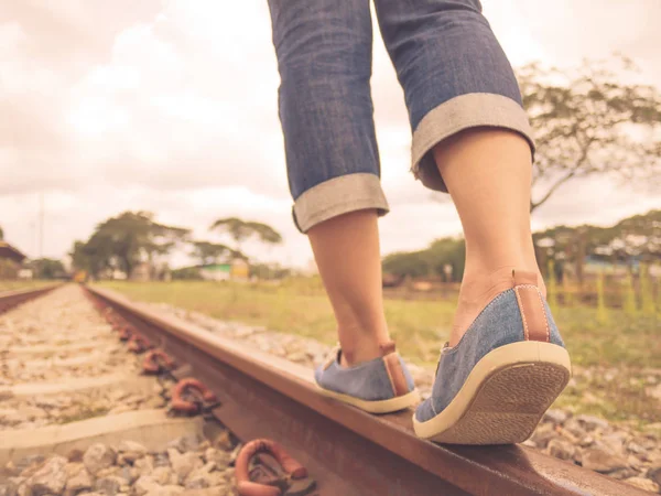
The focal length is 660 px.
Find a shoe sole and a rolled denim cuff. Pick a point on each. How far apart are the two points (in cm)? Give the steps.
Shoe sole: at (502, 396), depth ≈ 65.0 cm
Rolled denim cuff: at (462, 121), depth ≈ 70.0 cm
Gap across the image ≈ 28.0 cm
Depth gap = 70.0 - 65.0 = 5.0 cm
Total distance = √(gap across the image² + depth gap²) = √(28.0² + 5.0²) = 28.4 cm
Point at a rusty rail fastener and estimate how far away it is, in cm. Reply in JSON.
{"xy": [188, 391], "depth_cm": 142.7}
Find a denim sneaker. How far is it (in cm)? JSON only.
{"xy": [497, 373], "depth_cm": 62.8}
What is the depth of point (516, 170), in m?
0.697
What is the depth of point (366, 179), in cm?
82.8
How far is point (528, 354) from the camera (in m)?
0.615
